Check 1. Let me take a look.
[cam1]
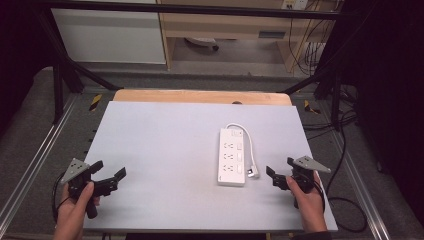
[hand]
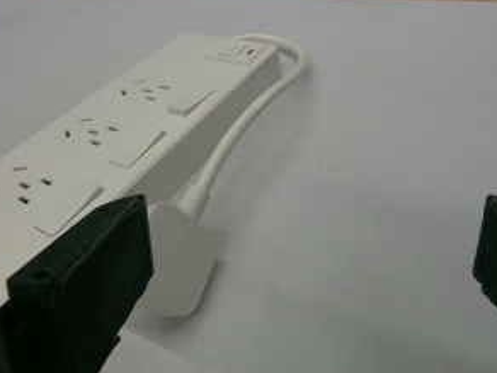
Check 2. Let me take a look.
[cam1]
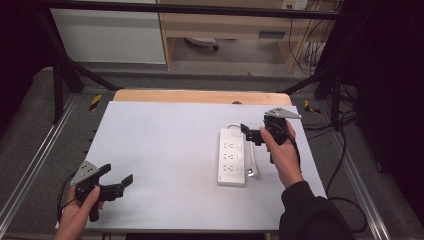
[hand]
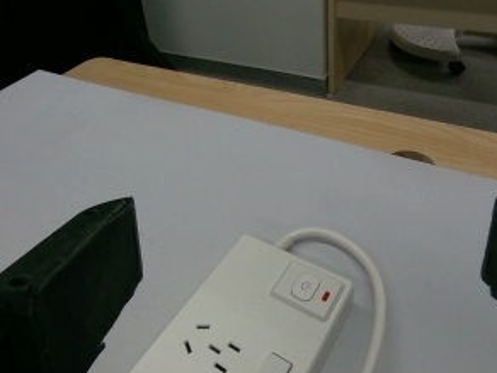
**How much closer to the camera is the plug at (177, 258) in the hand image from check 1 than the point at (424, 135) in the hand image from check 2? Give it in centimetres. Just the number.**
24.2

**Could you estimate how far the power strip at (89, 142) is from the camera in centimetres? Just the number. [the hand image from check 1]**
20.3

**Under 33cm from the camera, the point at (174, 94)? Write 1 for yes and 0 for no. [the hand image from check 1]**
1

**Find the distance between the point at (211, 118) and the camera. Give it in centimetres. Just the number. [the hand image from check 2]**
42.2

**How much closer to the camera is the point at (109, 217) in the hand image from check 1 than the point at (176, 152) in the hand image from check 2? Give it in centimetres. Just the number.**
30.5

